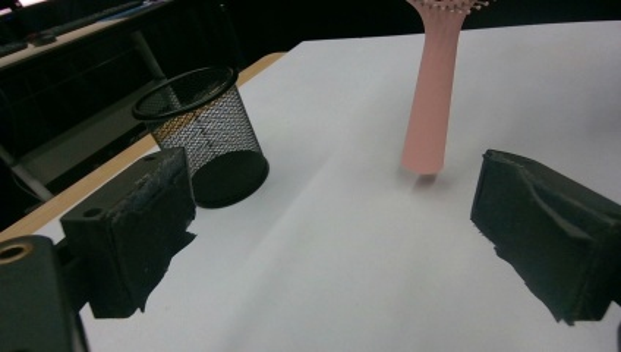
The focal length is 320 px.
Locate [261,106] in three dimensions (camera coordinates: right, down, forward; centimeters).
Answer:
(-6.8, -9.7, 44.1)

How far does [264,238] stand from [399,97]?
0.757 feet

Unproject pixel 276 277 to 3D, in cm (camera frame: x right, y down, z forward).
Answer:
(-2.4, 6.9, 21.6)

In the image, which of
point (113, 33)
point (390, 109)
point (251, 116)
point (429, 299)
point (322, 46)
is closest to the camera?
point (429, 299)

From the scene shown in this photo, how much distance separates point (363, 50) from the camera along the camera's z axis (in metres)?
0.51

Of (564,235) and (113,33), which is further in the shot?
(113,33)

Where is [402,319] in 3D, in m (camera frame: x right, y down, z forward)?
(0.051, 0.079, 0.175)

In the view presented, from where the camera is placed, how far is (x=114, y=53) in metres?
1.57

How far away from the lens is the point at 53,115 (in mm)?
1418

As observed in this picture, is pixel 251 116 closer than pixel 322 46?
Yes

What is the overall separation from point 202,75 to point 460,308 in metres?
0.27

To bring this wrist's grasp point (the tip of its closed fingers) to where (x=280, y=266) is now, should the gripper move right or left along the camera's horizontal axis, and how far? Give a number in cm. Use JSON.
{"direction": "left", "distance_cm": 3.1}

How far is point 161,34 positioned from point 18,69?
1013 mm

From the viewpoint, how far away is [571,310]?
0.213 feet

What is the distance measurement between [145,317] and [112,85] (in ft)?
5.64

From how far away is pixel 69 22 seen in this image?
1.31 m

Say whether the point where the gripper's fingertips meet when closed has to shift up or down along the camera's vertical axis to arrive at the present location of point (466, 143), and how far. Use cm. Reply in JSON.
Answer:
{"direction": "up", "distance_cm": 3.1}

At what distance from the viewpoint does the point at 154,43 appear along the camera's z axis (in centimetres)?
166.2

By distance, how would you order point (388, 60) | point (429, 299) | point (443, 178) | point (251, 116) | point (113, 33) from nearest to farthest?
point (429, 299) → point (443, 178) → point (251, 116) → point (388, 60) → point (113, 33)

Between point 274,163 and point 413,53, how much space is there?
0.28 metres

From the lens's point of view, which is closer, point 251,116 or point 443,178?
point 443,178

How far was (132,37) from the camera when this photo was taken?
1552 mm

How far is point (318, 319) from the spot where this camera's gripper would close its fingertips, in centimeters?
11.1

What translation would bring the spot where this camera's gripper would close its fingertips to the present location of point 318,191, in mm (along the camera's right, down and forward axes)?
(-3, 11, 164)

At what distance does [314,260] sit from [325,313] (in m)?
0.04

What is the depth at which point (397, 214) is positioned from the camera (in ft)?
0.77

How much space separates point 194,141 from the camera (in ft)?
0.82
